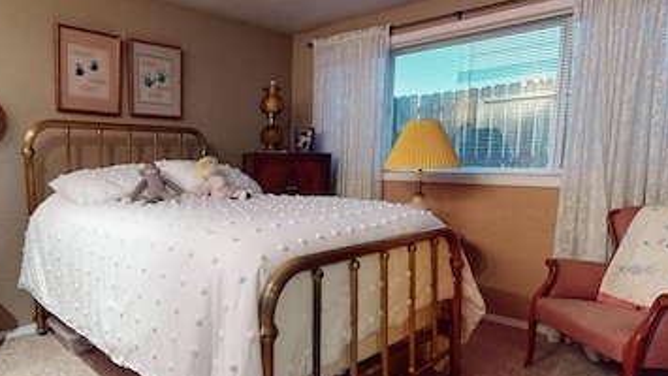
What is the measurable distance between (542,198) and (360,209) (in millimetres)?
1686

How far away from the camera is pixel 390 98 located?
12.9 ft

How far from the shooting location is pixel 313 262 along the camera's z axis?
1.41 metres

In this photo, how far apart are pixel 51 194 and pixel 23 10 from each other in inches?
46.5

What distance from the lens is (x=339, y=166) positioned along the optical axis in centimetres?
399

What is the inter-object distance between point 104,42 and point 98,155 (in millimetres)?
801

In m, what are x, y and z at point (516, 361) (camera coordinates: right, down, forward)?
(0.99, 1.01, 2.71)

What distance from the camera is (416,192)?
3.64 m

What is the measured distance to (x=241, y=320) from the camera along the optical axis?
1.23 m

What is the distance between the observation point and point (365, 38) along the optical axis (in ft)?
12.6

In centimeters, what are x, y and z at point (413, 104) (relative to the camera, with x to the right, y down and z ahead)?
(58, -68, 390)

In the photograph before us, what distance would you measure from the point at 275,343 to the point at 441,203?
101 inches

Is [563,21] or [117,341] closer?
[117,341]

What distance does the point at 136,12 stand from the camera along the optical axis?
3.10 m

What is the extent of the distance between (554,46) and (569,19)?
0.17 meters

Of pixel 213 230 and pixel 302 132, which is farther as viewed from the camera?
pixel 302 132

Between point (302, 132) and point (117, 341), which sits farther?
point (302, 132)

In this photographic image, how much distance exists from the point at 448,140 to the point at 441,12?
3.23 ft

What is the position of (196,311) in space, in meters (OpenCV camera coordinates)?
(-0.46, 0.41, 1.36)

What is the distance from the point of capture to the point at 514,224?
3.40 meters

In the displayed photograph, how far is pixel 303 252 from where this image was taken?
147cm

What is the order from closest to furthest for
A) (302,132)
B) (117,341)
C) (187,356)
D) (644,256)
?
(187,356) < (117,341) < (644,256) < (302,132)

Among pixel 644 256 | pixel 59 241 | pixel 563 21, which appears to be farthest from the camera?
pixel 563 21
